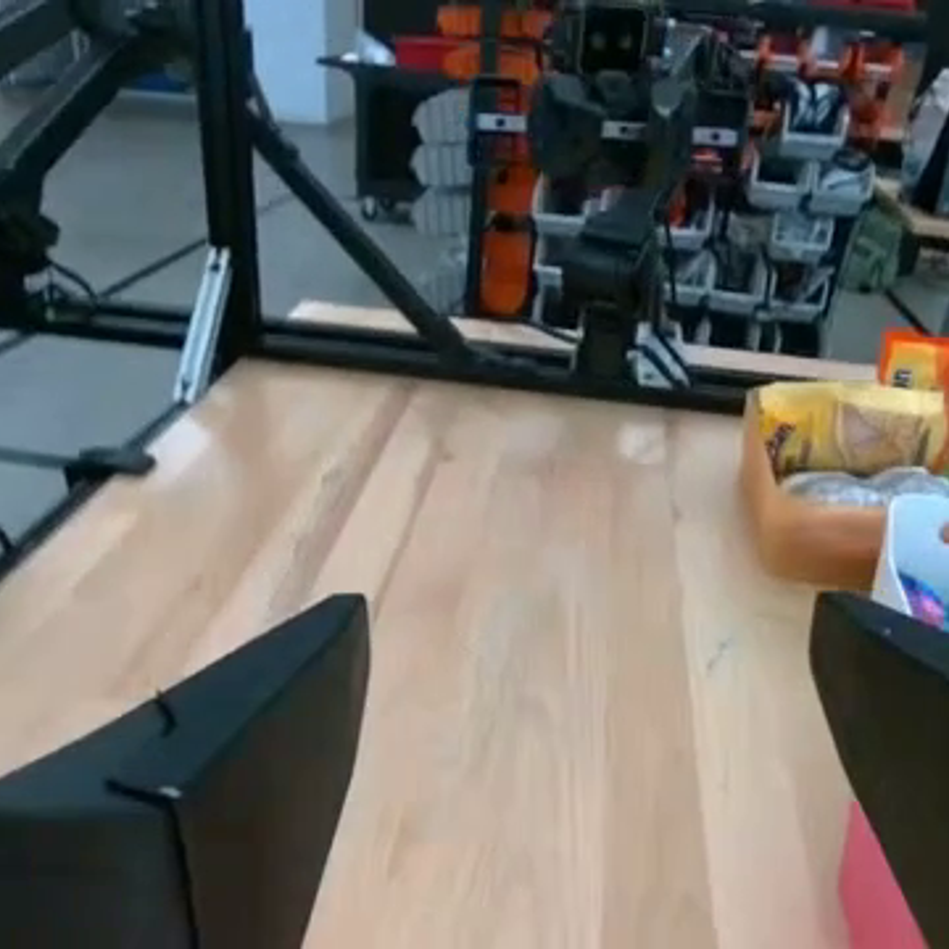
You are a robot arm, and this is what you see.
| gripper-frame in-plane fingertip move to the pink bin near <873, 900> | right by 13.2 cm and down by 21.3 cm |
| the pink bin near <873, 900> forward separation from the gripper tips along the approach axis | 15.4 cm |
